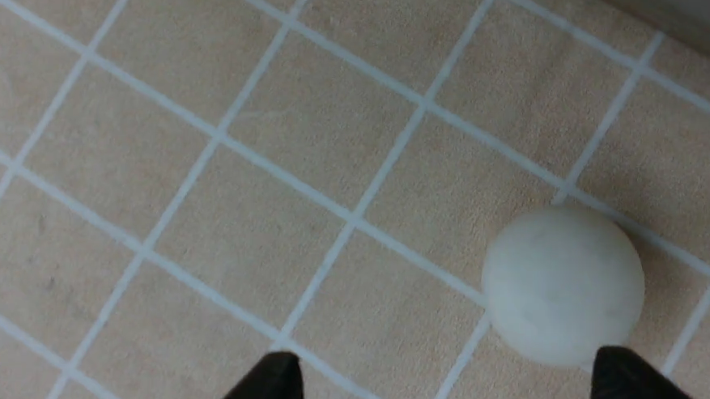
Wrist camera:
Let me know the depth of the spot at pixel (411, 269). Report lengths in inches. approximately 8.2 inches
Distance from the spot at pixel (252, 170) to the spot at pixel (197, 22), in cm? approximately 4.8 centimetres
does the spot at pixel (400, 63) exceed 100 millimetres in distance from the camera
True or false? true
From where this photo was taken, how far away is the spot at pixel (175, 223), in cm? approximately 22.0 centimetres
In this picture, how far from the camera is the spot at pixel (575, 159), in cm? approximately 20.4 centimetres
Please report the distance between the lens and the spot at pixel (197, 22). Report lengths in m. approximately 0.226 metres
